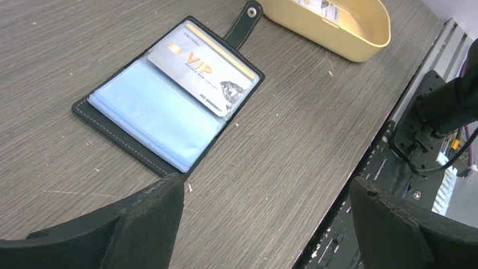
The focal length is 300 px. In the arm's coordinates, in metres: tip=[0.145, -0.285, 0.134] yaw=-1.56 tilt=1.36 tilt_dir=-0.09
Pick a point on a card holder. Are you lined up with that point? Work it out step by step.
Card holder: at (165, 126)
Where the gripper would land if lowered straight down: (206, 224)
Offset right in the image ≈ -0.047 m
Offset up in the image ≈ 0.075 m
Image right, in the arm's axes = (cos(yaw), sin(yaw)) = (cos(-1.56), sin(-1.56)) = (0.011, -1.000)
Image up, in the arm's axes = (-sin(yaw), cos(yaw)) = (1.000, 0.011)
Move = offset right × image right + offset up × image up = -0.047 × (0.011, -1.000) + 0.075 × (1.000, 0.011) = (0.074, 0.048) m
Goal = tip + move = (0.145, -0.285) + (0.074, 0.048) = (0.219, -0.237) m
Length of the move = √(0.074² + 0.048²) = 0.088 m
Lined up (within 0.02 m)? 0.088 ≥ 0.02, so no
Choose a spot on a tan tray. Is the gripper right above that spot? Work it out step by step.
Tan tray: at (356, 38)
Where the gripper would land if lowered straight down: (206, 224)
Offset right in the image ≈ 0.150 m
Offset up in the image ≈ 0.230 m
Image right, in the arm's axes = (cos(yaw), sin(yaw)) = (cos(-1.56), sin(-1.56)) = (0.011, -1.000)
Image up, in the arm's axes = (-sin(yaw), cos(yaw)) = (1.000, 0.011)
Move = offset right × image right + offset up × image up = 0.150 × (0.011, -1.000) + 0.230 × (1.000, 0.011) = (0.232, -0.147) m
Goal = tip + move = (0.145, -0.285) + (0.232, -0.147) = (0.377, -0.432) m
Length of the move = √(0.232² + (-0.147)²) = 0.275 m
Lined up (within 0.02 m)? 0.275 ≥ 0.02, so no
